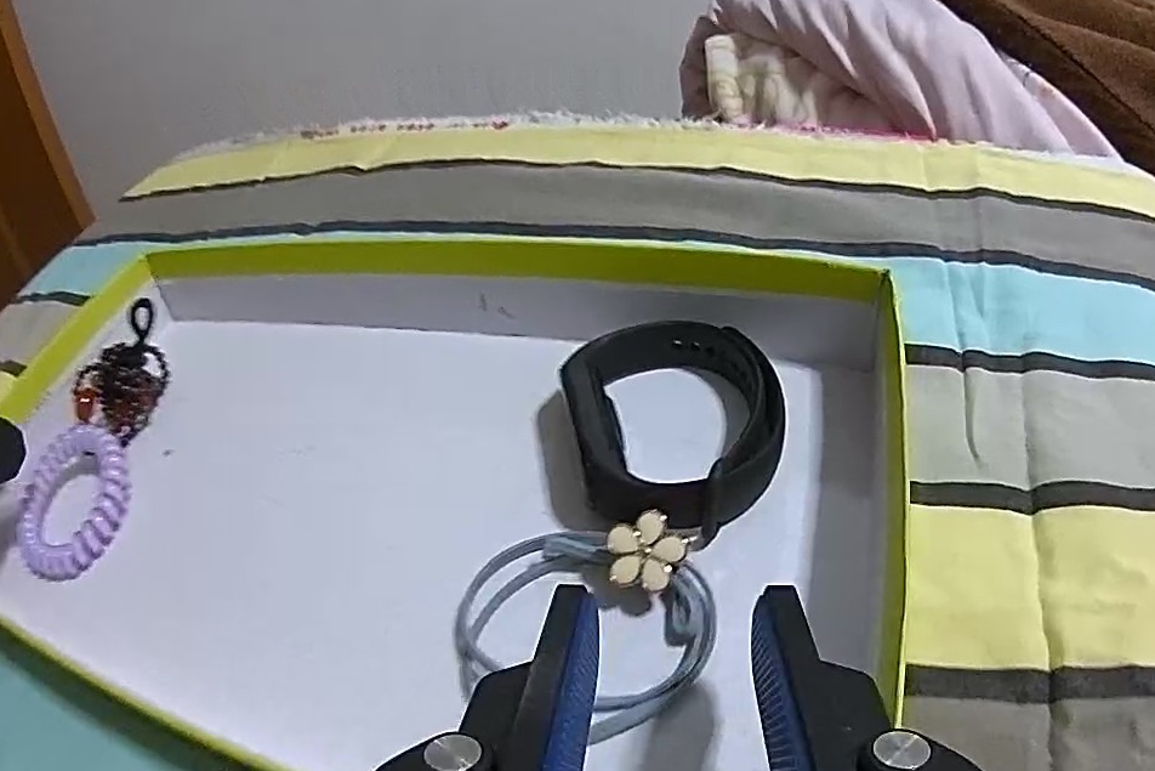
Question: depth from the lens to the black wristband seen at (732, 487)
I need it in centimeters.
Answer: The camera is 16 cm from the black wristband seen at (732, 487).

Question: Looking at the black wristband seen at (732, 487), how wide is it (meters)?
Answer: Around 0.05 m across.

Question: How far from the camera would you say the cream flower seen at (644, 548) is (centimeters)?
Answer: Roughly 15 cm from the viewpoint.

